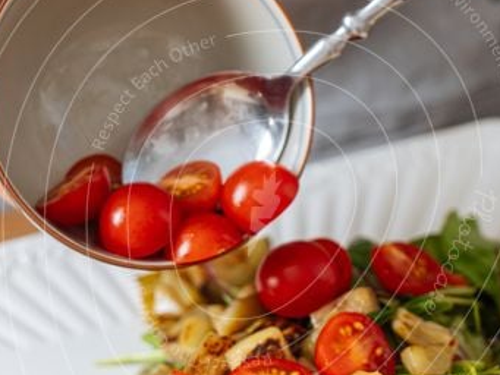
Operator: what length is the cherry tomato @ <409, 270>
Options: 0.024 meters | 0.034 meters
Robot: 0.034 meters
